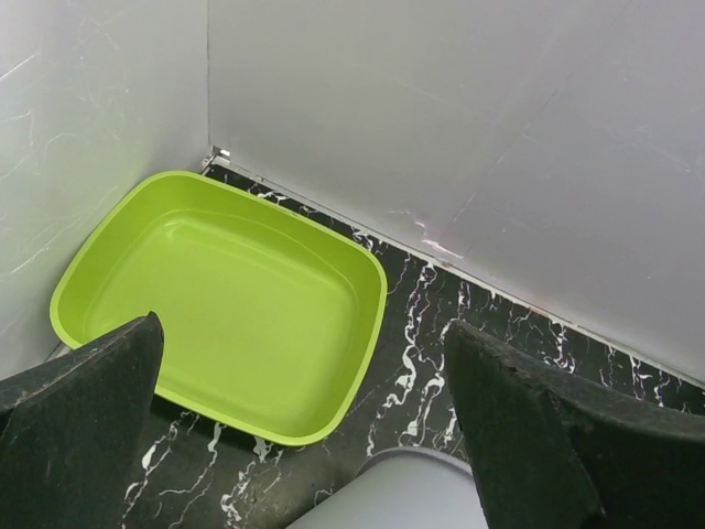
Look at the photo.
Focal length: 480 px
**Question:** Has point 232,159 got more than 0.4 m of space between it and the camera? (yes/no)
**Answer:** yes

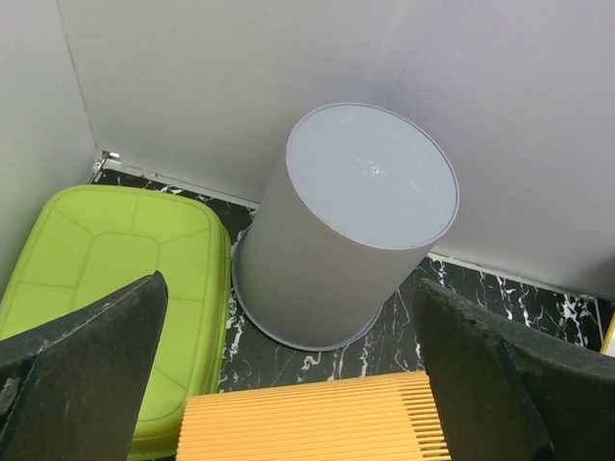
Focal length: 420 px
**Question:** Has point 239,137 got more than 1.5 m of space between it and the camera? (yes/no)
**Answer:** no

